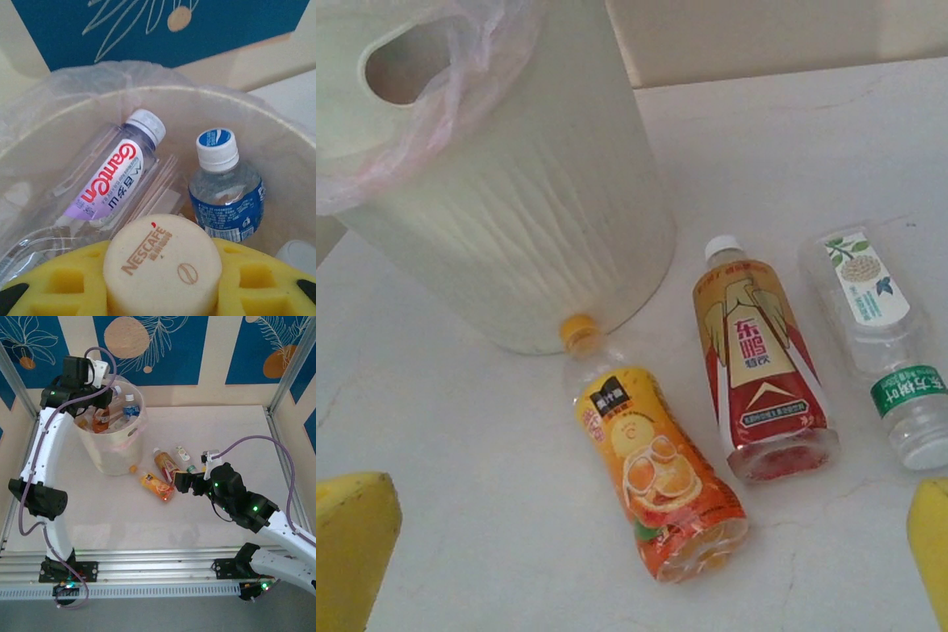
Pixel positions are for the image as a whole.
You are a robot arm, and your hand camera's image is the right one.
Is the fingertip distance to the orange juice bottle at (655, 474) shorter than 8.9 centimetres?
No

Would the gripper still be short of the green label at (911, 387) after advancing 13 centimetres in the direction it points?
Yes

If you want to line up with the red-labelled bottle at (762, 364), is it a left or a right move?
Right

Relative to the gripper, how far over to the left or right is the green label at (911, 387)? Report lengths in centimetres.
Right 15 centimetres

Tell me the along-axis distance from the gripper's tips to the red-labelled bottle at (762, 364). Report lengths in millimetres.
196 millimetres

